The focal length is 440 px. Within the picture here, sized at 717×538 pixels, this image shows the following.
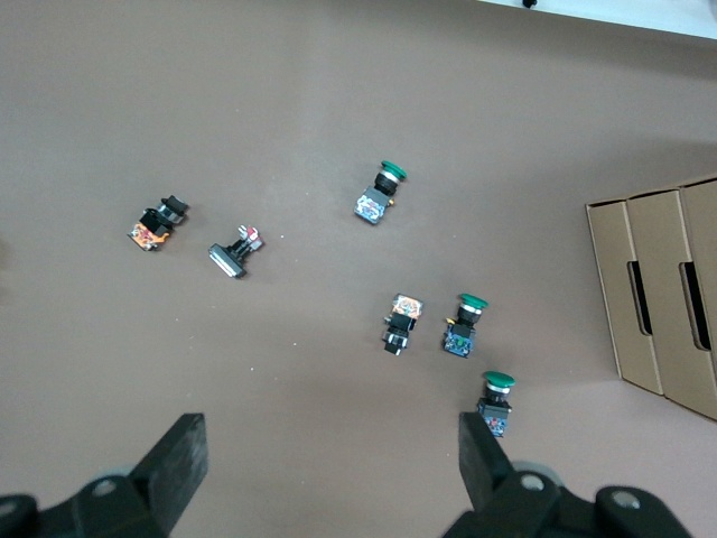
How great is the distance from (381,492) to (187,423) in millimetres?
523

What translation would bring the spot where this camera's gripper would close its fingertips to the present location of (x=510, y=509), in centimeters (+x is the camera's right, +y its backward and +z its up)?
(4.4, 6.7, 0.6)

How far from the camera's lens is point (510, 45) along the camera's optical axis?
1.889ft

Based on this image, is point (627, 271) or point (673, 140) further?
point (673, 140)

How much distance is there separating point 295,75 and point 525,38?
1.026ft

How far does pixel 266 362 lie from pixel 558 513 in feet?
1.716

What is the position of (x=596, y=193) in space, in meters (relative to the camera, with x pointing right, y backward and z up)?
(0.317, -0.581, 0.104)

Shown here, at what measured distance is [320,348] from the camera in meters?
0.585

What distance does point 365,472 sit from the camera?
59.0 cm

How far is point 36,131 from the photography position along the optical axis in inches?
22.75

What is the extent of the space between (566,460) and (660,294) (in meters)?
0.266

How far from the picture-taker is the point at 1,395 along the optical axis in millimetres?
588

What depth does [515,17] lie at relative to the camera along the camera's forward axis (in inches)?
22.63

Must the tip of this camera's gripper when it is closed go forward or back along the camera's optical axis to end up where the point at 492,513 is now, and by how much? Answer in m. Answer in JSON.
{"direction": "back", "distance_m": 0.070}

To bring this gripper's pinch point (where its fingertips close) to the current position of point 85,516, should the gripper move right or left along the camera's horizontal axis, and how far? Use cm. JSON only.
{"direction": "left", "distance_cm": 5.1}

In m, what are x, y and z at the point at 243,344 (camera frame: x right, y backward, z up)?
(-0.159, -0.585, -0.100)

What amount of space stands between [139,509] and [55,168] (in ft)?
2.069

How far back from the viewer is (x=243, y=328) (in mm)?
585

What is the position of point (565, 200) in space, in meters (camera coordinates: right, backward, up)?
(0.275, -0.581, 0.095)

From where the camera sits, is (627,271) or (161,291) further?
(161,291)

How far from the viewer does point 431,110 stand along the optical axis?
0.578 metres

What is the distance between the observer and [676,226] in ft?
1.408

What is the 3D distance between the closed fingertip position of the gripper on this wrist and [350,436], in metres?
0.456

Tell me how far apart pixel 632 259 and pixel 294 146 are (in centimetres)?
44.3
